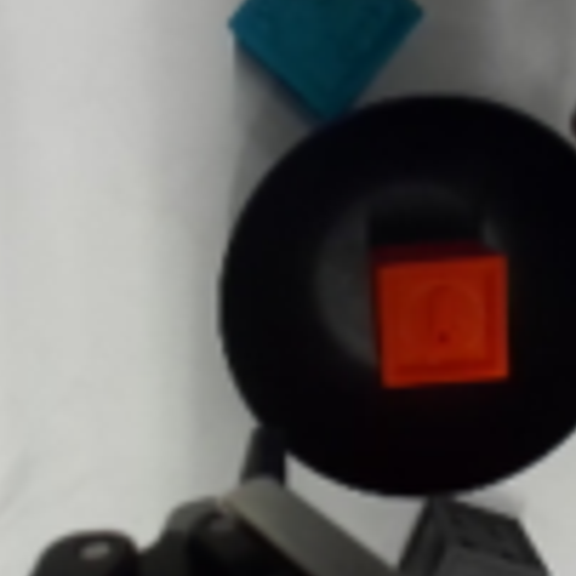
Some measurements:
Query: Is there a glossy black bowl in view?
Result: yes
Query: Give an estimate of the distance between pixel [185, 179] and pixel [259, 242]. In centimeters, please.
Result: 6.0 cm
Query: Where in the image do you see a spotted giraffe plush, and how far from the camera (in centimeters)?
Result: This photo doesn't show any spotted giraffe plush.
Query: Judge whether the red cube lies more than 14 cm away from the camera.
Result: yes
